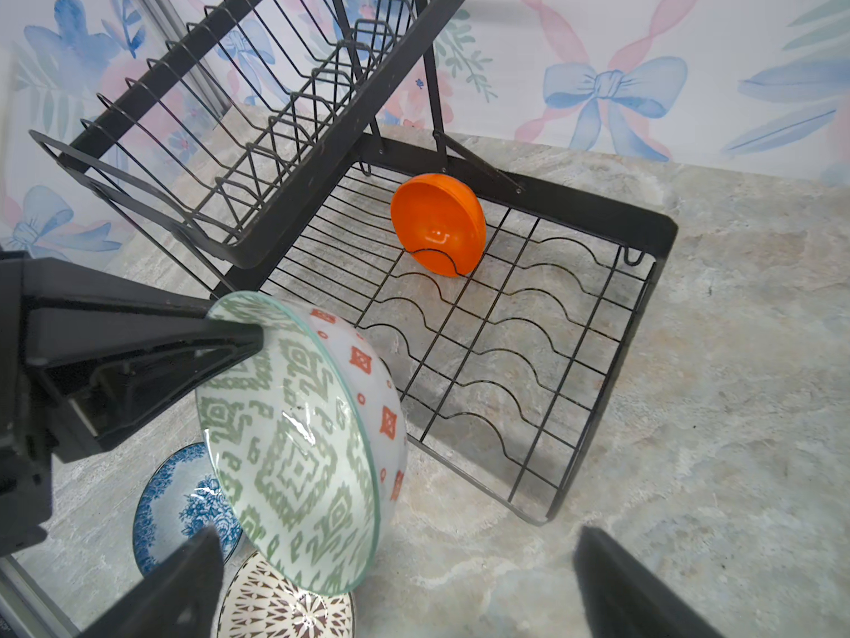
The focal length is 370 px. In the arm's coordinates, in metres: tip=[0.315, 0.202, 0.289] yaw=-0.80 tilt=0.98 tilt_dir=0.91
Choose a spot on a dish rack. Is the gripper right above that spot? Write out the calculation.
Dish rack: pixel (587, 199)
Spot straight below the gripper: (461, 551)
Gap right in the picture ≈ 0.156 m
Gap up in the picture ≈ 0.290 m
Picture right, in the arm's axes = (cos(yaw), sin(yaw)) = (cos(-0.80), sin(-0.80)) = (0.697, -0.717)
Picture up, in the arm's axes = (-sin(yaw), cos(yaw)) = (0.717, 0.697)
Move = gap right × picture right + gap up × picture up = 0.156 × (0.697, -0.717) + 0.290 × (0.717, 0.697) = (0.317, 0.090) m
Goal = tip + move = (0.315, 0.202) + (0.317, 0.090) = (0.632, 0.292) m
Length of the move = √(0.317² + 0.090²) = 0.330 m
Lined up (within 0.02 m)? 0.330 ≥ 0.02, so no
